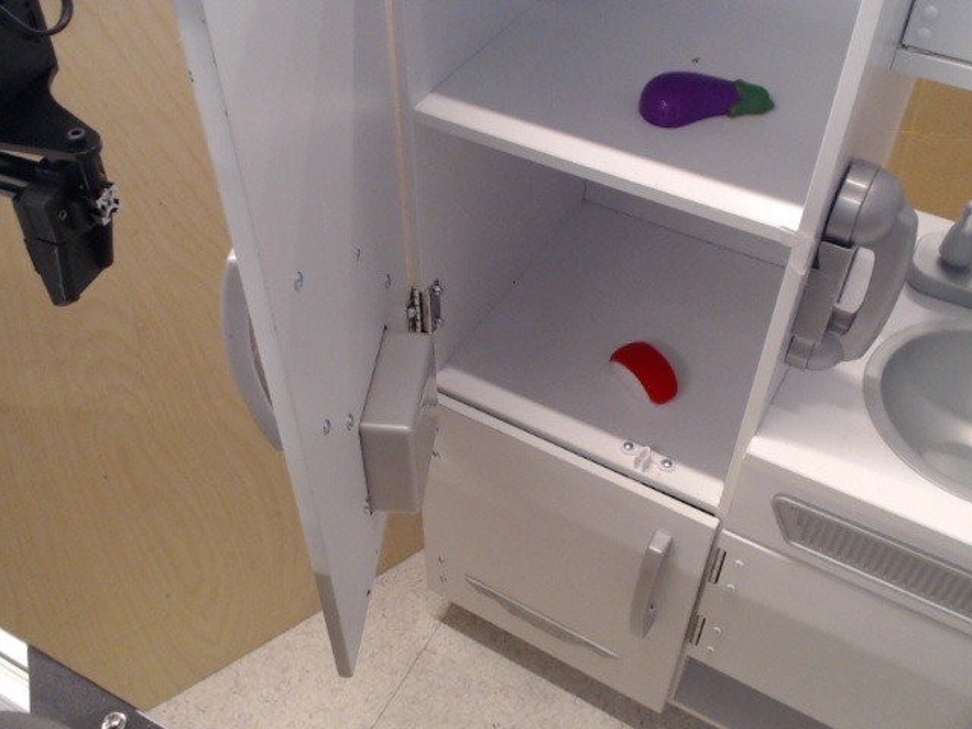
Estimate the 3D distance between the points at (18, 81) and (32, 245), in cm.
5.1
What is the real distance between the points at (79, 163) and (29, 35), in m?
0.047
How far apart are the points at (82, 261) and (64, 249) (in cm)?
2.4
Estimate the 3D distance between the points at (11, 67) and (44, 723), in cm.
19.6
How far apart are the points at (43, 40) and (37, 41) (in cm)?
0.3
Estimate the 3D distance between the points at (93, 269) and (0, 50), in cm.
7.8
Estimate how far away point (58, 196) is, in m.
0.285
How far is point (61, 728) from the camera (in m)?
0.255
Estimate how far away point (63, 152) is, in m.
0.274
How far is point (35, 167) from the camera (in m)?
0.285
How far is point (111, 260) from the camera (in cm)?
32.9
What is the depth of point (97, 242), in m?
0.323
